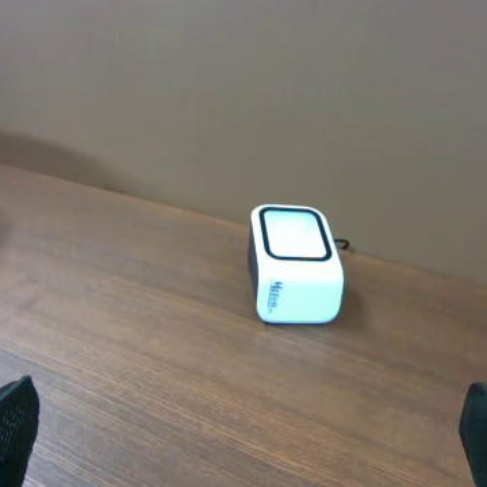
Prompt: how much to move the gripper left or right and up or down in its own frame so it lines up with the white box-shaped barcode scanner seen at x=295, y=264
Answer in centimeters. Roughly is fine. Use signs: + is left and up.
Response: -4, -13

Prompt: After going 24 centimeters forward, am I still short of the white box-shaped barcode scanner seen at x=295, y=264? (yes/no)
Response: Yes

